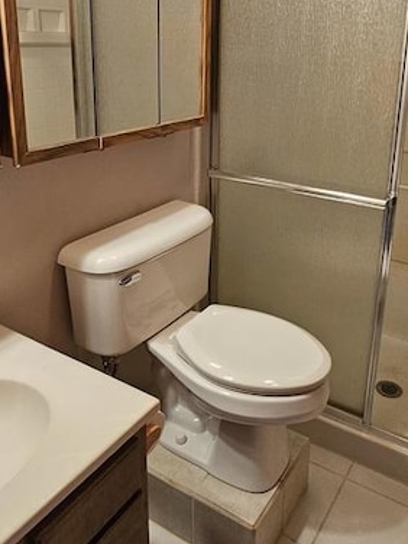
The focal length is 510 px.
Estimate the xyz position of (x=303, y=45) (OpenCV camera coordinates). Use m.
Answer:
(0.32, -0.73, 1.50)

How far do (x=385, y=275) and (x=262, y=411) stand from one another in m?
0.61

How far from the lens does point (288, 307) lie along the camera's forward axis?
196 cm

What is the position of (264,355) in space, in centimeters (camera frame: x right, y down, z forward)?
(18, 23, 153)

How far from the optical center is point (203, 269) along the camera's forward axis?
1.76 metres

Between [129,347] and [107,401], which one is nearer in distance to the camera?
[107,401]

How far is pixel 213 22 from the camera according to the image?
164 cm

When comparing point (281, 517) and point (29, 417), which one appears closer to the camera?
point (29, 417)

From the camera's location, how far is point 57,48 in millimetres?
1171

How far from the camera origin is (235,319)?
169cm

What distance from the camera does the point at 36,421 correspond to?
3.53ft

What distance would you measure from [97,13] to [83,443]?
1.01 m

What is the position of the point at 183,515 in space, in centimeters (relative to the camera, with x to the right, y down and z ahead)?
(-5, 70, 168)

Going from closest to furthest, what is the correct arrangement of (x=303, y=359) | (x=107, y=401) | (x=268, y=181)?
(x=107, y=401) → (x=303, y=359) → (x=268, y=181)

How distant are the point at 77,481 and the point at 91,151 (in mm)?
760

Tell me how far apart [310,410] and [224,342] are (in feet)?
1.02

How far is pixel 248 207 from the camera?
189 centimetres

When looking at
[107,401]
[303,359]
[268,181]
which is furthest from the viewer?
[268,181]

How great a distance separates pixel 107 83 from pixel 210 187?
689mm

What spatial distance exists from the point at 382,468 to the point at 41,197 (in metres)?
1.48

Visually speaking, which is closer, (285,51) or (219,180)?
(285,51)

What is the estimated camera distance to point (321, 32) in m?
1.45

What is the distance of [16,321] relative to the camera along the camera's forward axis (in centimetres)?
141
